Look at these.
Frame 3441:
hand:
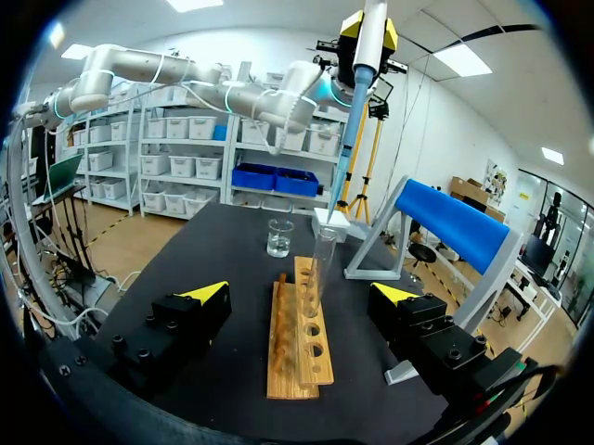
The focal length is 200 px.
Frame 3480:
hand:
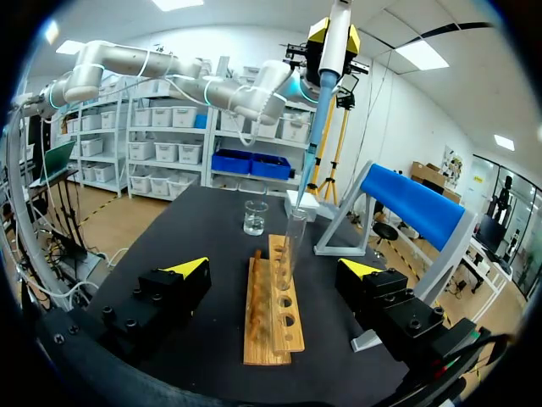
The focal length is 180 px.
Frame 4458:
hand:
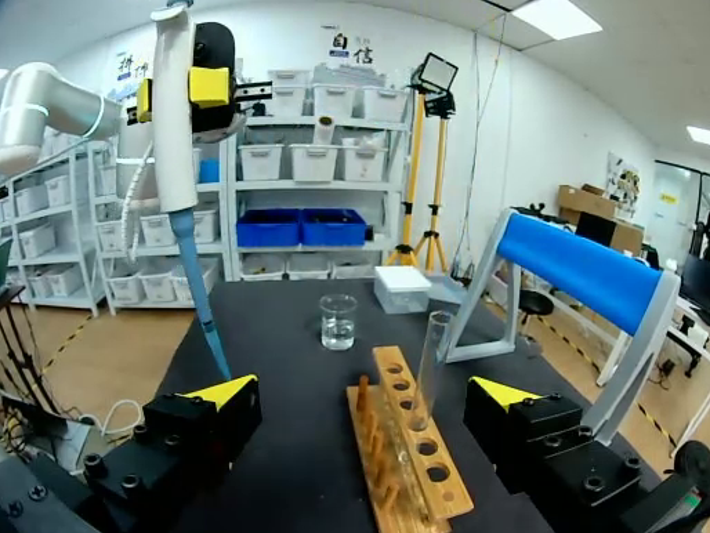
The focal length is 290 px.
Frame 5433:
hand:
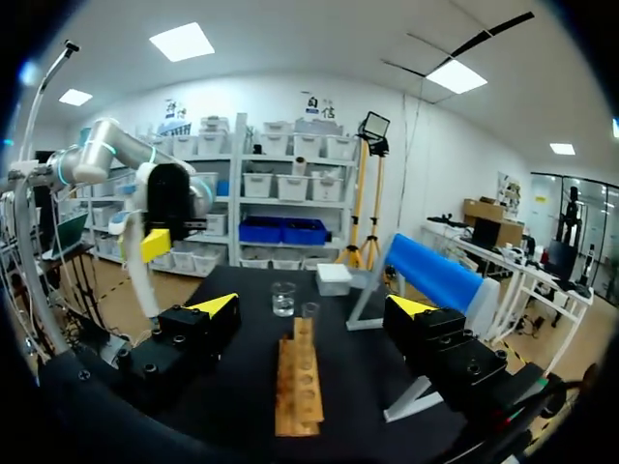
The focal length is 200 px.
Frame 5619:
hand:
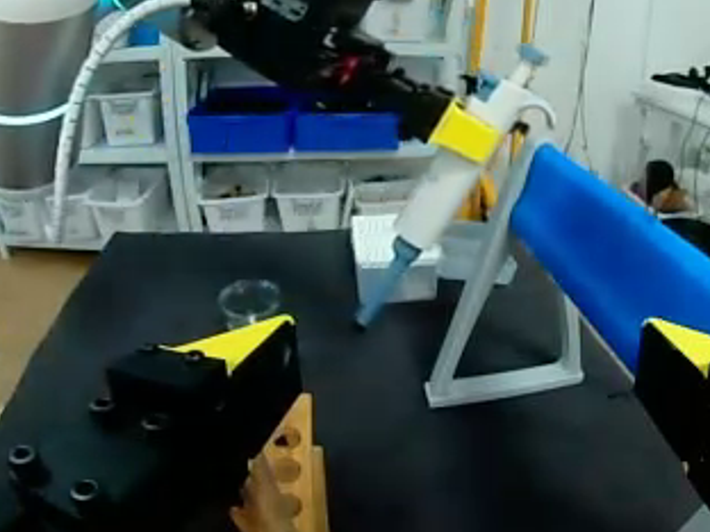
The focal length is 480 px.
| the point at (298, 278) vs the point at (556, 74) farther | The point at (556, 74) |
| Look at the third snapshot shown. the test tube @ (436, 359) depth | 0.2 metres |
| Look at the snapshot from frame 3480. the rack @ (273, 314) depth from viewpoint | 0.2 metres |
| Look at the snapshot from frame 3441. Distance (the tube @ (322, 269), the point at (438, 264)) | 2.8 metres |
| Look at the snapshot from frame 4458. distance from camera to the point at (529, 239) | 0.3 metres |
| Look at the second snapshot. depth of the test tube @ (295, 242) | 0.2 metres |
